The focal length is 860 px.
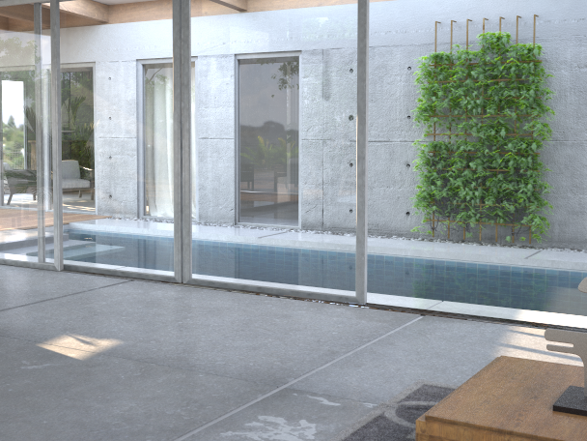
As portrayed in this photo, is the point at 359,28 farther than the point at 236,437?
Yes

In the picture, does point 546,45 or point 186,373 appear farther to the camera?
point 546,45

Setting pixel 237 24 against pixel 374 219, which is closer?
pixel 237 24

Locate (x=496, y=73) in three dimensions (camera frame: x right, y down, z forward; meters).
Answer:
(2.41, -1.75, 10.18)

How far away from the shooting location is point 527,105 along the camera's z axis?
10140 mm

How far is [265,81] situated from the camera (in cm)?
725

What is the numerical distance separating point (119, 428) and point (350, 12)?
4006mm

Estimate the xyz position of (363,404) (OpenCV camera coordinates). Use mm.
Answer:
(359, 946, 4473)

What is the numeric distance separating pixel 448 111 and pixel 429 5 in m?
1.36

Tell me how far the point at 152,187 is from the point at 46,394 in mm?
3585

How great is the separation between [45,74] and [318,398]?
5.21 m

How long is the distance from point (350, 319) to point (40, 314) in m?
2.37

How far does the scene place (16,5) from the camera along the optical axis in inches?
335

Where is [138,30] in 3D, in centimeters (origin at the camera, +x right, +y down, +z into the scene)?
(-145, -177, 788)

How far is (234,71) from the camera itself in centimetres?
740

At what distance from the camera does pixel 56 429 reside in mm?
4054

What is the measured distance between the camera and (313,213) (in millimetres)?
7135

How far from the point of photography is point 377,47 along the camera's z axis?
1115cm

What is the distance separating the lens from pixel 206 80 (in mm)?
7550

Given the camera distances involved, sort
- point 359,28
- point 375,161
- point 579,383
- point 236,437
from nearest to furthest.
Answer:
point 579,383, point 236,437, point 359,28, point 375,161

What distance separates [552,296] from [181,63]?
3.91 m

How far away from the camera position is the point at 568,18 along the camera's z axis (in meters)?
9.95

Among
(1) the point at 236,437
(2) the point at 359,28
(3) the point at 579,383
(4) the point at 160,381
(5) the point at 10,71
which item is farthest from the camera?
(5) the point at 10,71
